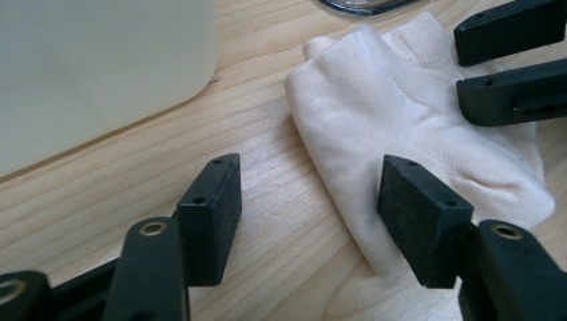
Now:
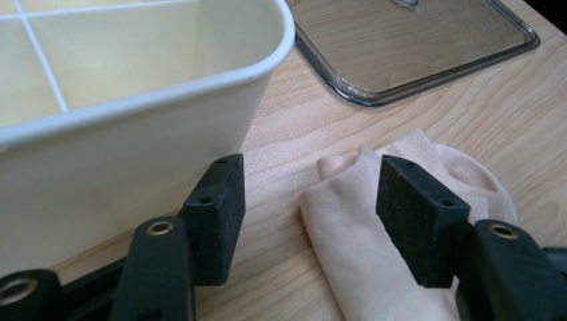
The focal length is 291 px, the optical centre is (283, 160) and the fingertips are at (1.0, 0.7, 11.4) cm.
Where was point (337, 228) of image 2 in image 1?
[326, 112]
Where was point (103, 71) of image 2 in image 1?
out of view
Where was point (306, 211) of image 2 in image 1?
[292, 98]
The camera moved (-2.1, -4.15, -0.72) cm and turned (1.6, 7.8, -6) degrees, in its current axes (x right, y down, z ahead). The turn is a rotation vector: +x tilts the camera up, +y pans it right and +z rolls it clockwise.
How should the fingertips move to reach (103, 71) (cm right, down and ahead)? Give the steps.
Same point in image 1: out of view, so can't triangulate
Depth ~ 11.4 cm
Right of the camera = (x - centre x) * depth / focal length = (103 - 283) * 11.4 / 291 = -7.1 cm
Down from the camera = (y - centre y) * depth / focal length = (71 - 160) * 11.4 / 291 = -3.5 cm
From the fingertips = (right, down, depth) - fingertips = (-7.1, -3.5, 11.4) - (1.0, 0.7, 11.4) = (-8.1, -4.2, 0.0) cm
If I closed now, would that point be between the fingertips? no
